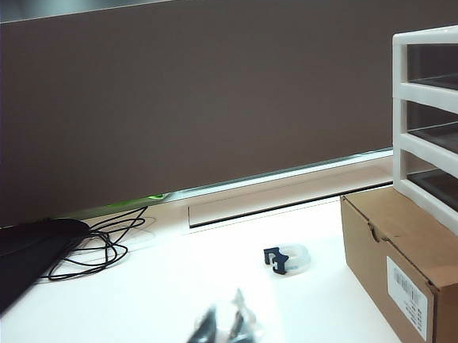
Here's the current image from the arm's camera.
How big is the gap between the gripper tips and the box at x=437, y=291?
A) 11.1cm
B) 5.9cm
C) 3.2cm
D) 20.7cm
D

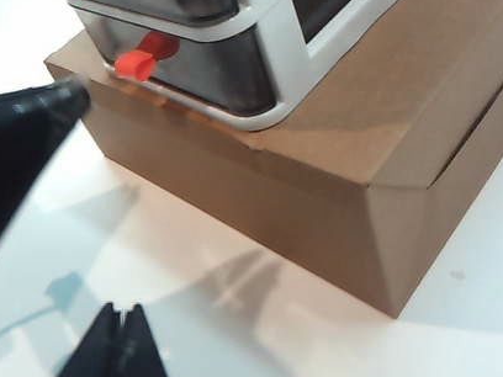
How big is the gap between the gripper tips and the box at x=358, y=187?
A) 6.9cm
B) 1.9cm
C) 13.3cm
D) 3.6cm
C

